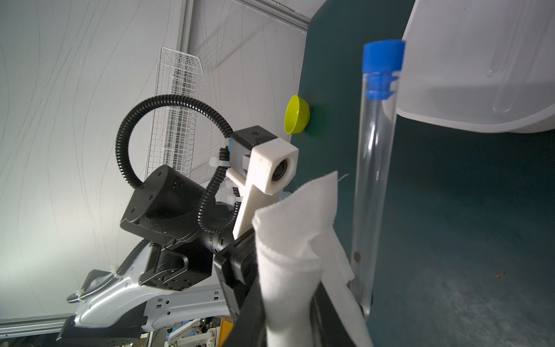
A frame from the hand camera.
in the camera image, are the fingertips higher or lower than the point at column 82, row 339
The fingertips are higher in the camera image.

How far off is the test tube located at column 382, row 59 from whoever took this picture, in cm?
Roughly 6.8 cm.

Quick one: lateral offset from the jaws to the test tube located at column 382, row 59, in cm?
Roughly 3.4 cm right.

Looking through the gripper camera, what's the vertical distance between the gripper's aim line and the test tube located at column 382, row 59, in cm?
I'd say 8.9 cm up.

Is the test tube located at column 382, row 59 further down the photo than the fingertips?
No.

